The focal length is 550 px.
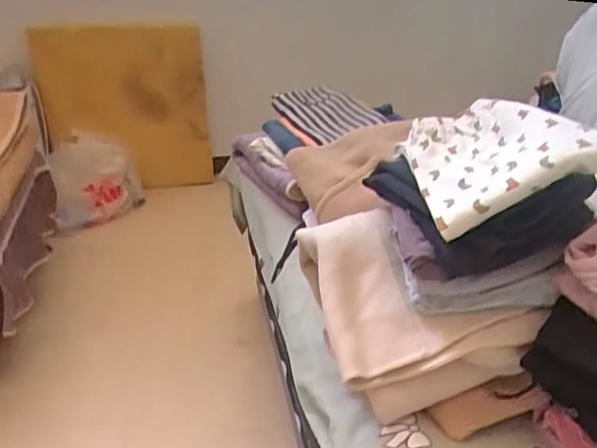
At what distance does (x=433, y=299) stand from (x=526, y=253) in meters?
0.112

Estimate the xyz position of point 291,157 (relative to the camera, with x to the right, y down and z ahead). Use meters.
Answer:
(-0.010, -0.108, 0.893)

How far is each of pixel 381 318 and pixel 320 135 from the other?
752 millimetres

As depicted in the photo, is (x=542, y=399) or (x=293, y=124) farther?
(x=293, y=124)

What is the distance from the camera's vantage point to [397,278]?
2.125 ft

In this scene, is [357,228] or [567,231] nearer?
[567,231]

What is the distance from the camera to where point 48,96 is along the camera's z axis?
2.586m

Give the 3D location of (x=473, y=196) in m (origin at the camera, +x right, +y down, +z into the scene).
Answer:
(0.185, -0.029, 0.576)

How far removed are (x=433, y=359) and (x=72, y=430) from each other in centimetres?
102.8

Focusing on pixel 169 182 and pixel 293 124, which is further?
pixel 169 182

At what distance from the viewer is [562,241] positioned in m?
0.578

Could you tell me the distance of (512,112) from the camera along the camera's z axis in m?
0.640

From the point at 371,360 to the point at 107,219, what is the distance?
178.6cm

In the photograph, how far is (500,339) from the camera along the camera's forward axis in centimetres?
58.5

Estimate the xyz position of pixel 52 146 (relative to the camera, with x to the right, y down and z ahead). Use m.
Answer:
(-1.110, -0.351, 2.582)

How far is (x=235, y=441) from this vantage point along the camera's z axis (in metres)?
1.189

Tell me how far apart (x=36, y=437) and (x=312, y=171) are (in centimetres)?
95.1

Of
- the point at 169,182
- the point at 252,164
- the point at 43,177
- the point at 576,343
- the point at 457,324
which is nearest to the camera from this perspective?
the point at 576,343

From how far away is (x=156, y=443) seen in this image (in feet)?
4.037

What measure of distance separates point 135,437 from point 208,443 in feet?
0.596

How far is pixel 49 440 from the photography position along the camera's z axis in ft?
4.222

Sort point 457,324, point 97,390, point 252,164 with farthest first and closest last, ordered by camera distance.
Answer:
1. point 97,390
2. point 252,164
3. point 457,324

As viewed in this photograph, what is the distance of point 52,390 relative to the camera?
1.442m
